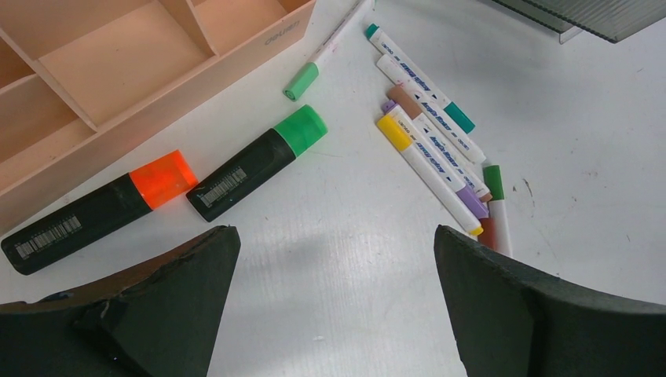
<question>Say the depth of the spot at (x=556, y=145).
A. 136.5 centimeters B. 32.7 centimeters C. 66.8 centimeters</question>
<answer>B</answer>
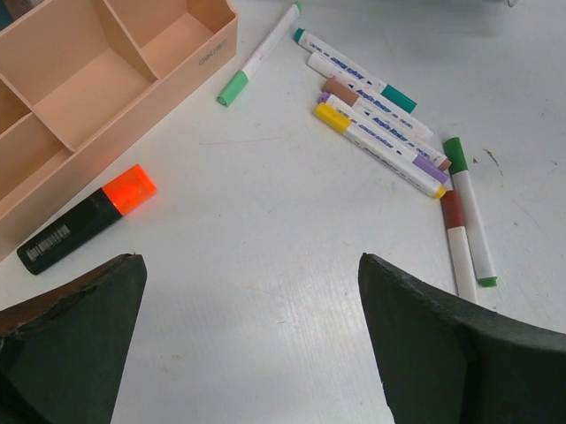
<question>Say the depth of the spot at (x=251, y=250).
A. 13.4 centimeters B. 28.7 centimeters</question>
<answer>B</answer>
